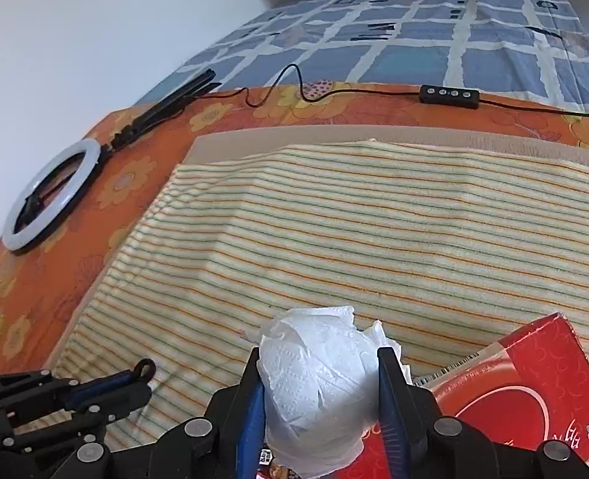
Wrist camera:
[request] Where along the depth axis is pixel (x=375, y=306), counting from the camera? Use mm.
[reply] 217 mm
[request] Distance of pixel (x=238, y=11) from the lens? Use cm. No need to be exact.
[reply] 103 cm
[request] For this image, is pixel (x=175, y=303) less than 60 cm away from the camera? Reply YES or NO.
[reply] YES
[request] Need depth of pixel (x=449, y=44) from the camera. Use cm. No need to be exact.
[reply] 53 cm
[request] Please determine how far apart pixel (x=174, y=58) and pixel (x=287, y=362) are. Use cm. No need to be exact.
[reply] 100 cm
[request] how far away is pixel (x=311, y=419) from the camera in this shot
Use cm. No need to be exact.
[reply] 11 cm
